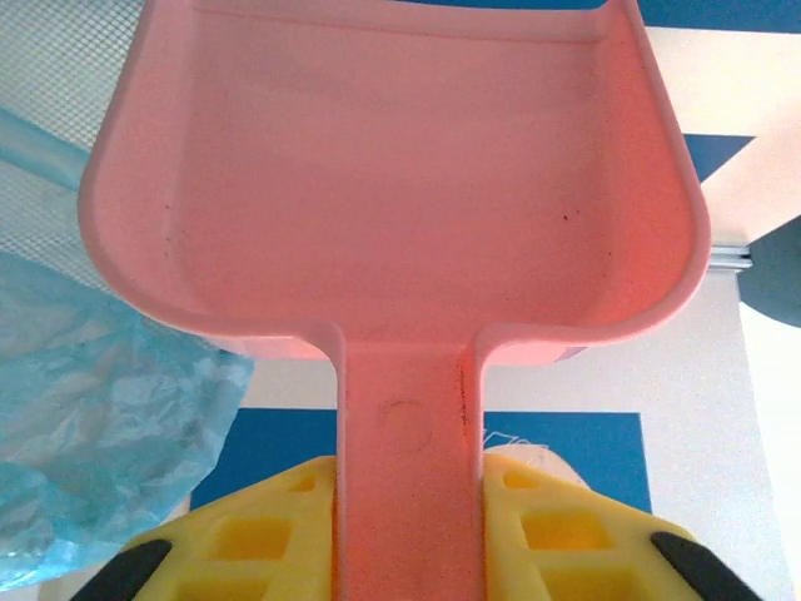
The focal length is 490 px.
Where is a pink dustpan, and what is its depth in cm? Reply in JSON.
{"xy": [387, 189], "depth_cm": 14.1}
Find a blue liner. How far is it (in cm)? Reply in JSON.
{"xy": [88, 400], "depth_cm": 15.2}
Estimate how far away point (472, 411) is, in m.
0.08
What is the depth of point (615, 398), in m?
0.72
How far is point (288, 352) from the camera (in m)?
0.10
